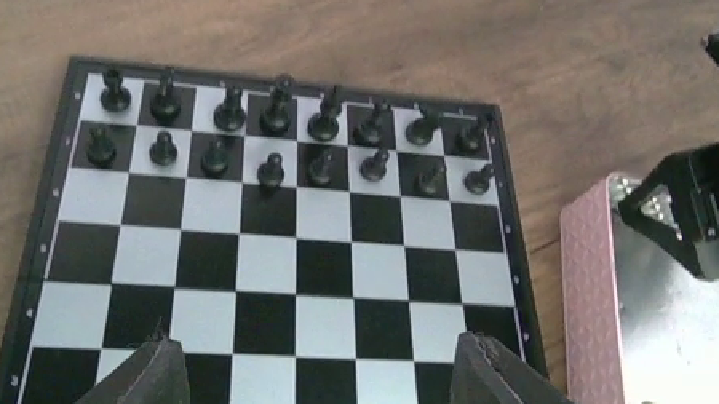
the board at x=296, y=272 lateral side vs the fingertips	left
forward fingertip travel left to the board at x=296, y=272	208mm
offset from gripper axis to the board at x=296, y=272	left by 13mm; down by 132mm
